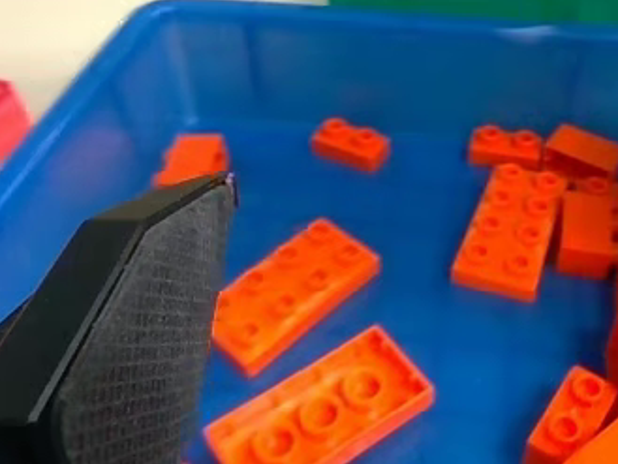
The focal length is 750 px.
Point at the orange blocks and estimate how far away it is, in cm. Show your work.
Pixel: (316, 393)
Opposite edges: (293, 374), (349, 463)
Apparent size = sqrt((349 - 293)^2 + (463 - 374)^2) = 105 px
True size: about 3.1 cm
Depth = focal length * true size / apparent size = 750 * 3.1 / 105 = 22.1 cm
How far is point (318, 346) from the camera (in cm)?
24.8
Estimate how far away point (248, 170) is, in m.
0.318
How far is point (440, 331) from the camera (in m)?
0.254
